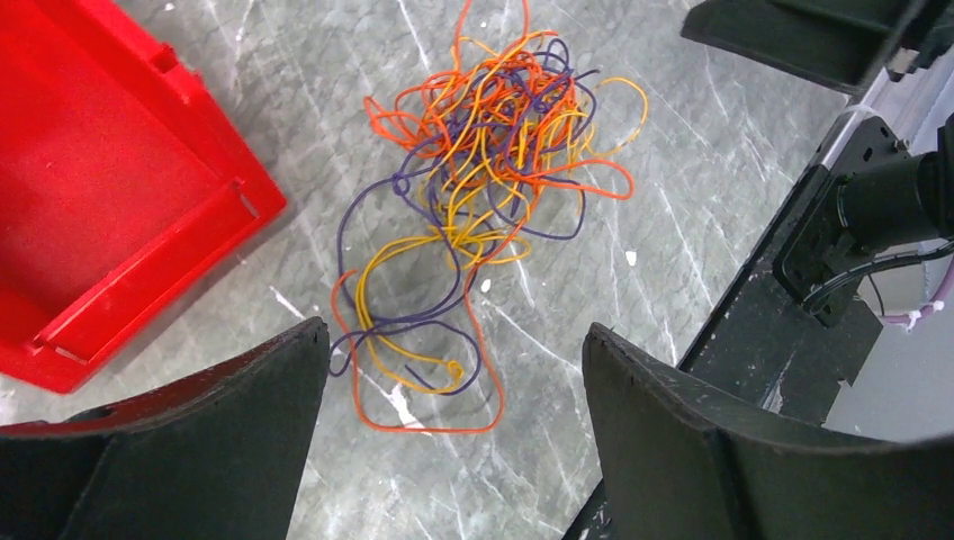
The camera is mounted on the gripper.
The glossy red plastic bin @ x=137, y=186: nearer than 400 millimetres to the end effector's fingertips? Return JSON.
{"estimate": true}

